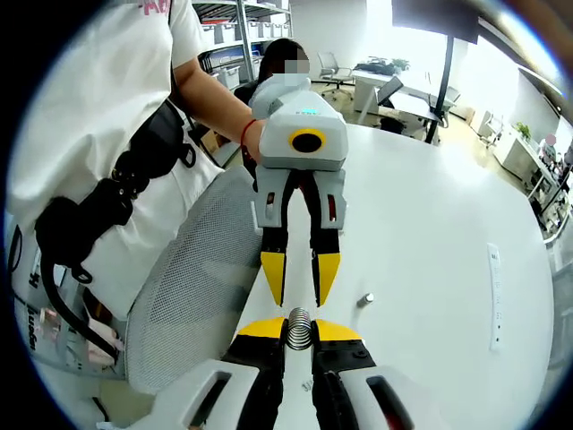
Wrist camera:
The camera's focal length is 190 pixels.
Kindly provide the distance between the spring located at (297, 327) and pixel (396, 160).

Around 58.6 cm.

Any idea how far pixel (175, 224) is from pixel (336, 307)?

Around 28.3 cm.

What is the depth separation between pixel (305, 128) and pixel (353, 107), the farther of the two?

Around 224.1 cm.

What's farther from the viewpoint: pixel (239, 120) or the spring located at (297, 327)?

Pixel (239, 120).

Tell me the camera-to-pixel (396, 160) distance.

Around 51.0 cm.

